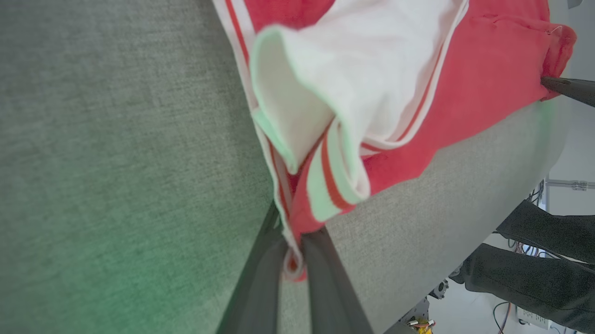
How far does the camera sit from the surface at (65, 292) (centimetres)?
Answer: Around 8.2cm.
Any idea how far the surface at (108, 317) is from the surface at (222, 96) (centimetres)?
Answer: ~10.4cm
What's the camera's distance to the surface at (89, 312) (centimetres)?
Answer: It's roughly 8.6cm from the lens.
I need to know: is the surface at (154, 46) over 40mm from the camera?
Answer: yes
